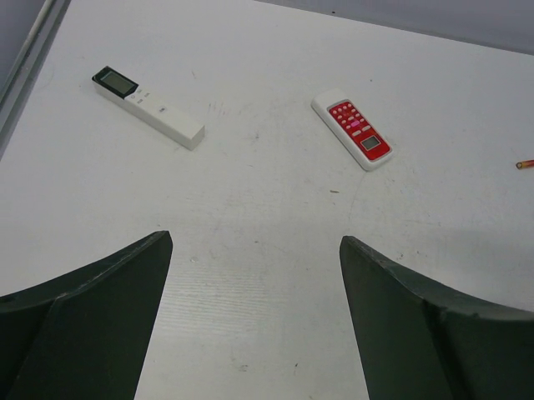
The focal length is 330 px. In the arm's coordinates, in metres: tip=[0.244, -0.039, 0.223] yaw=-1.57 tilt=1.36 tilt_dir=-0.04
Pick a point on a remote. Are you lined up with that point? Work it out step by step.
Remote: at (370, 149)
Spot straight below the gripper: (223, 311)
Error right in the picture: about 0.178 m
Error up in the picture: about 0.213 m
Picture right, in the arm's axes = (cos(yaw), sin(yaw)) = (cos(-1.57), sin(-1.57)) = (0.001, -1.000)
Picture up, in the arm's axes = (-sin(yaw), cos(yaw)) = (1.000, 0.001)
Move = error right * picture right + error up * picture up = 0.178 * (0.001, -1.000) + 0.213 * (1.000, 0.001) = (0.213, -0.178) m
New position = tip + move = (0.244, -0.039) + (0.213, -0.178) = (0.457, -0.217) m
Length of the move = sqrt(0.213^2 + (-0.178)^2) = 0.278 m
Lined up (within 0.02 m)? 0.278 >= 0.02, so no
